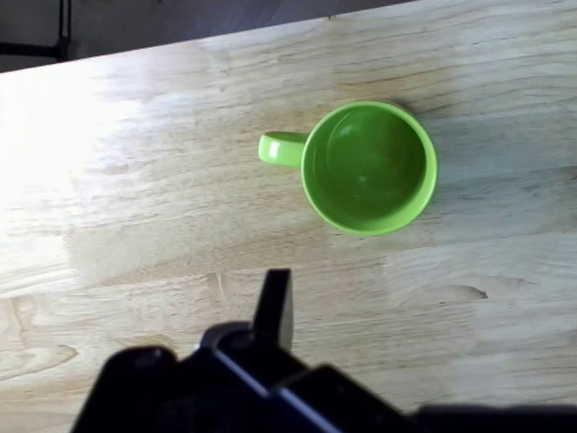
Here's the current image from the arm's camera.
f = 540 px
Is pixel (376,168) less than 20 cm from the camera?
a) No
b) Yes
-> a)
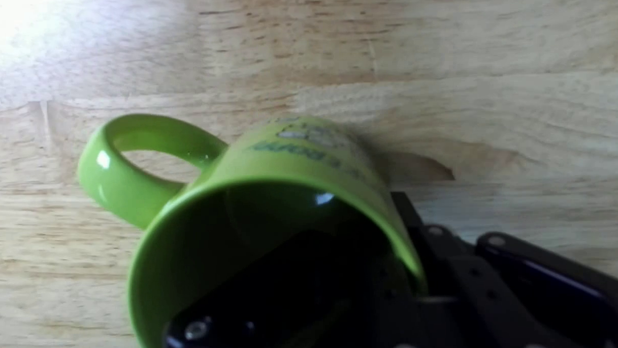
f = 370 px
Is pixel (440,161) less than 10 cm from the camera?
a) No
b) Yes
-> a)
